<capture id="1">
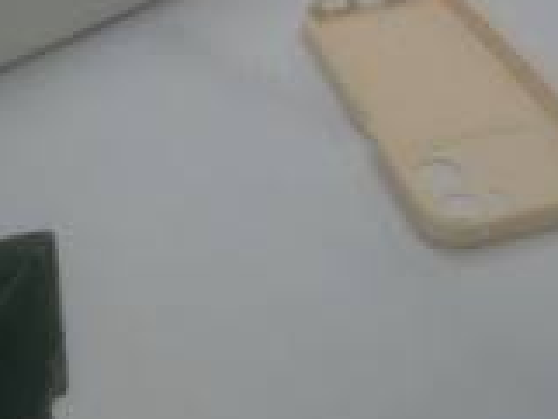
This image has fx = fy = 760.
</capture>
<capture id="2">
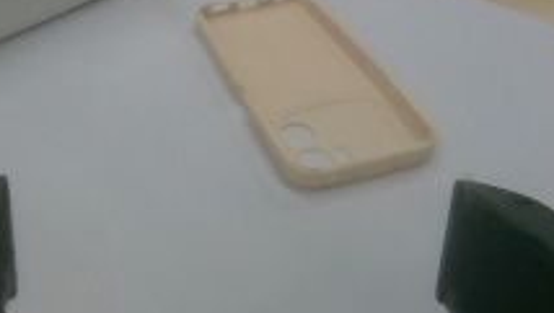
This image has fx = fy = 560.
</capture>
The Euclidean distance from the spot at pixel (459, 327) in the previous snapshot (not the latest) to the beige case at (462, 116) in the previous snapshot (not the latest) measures 11.3 centimeters.
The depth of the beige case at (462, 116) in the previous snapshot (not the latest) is 32.5 centimeters.
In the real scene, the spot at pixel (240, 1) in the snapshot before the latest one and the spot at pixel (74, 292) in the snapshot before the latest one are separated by 20.1 centimeters, point to point.
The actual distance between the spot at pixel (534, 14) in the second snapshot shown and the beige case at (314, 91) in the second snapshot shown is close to 21.3 centimeters.
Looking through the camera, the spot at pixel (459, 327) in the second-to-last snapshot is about 24.8 centimeters away.
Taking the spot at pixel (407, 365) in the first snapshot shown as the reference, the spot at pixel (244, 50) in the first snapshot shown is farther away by 12.9 centimeters.
